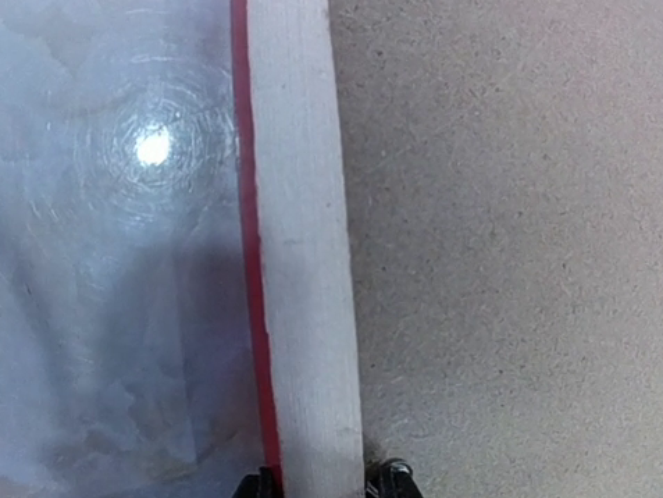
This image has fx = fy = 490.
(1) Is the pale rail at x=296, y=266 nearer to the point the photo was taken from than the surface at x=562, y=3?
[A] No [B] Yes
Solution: [B] Yes
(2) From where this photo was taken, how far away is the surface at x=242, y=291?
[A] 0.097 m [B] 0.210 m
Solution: [A] 0.097 m
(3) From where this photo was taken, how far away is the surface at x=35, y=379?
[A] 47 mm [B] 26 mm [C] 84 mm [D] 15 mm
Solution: [C] 84 mm
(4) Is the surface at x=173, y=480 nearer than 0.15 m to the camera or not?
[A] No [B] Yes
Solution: [B] Yes
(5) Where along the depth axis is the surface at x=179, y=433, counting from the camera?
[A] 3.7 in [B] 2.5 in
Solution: [A] 3.7 in
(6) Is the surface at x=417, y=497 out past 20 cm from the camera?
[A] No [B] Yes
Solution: [A] No
